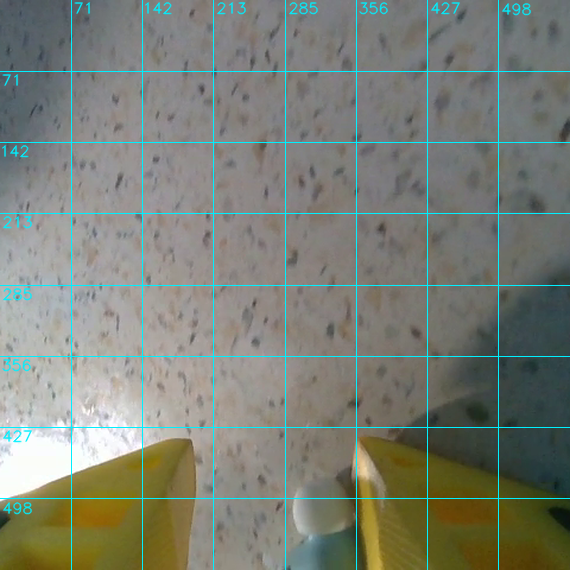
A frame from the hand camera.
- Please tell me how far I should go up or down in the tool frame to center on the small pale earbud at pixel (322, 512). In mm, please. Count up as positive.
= -11
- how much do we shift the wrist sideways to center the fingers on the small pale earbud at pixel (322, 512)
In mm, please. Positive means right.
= +10
